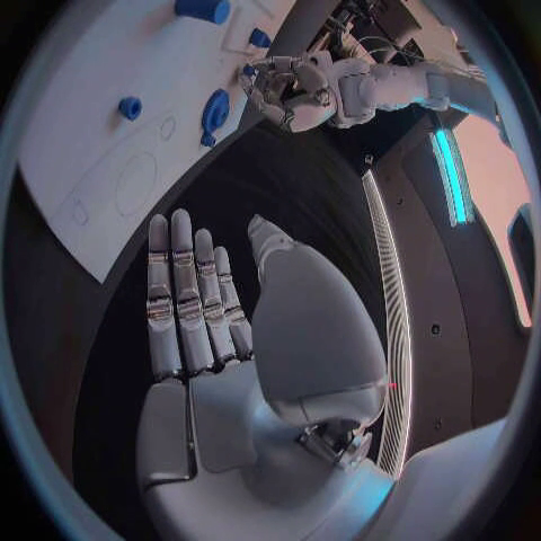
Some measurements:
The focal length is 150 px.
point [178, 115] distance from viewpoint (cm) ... 12.3
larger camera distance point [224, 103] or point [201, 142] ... point [201, 142]
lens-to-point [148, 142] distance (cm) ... 10.6
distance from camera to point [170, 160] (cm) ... 16.2
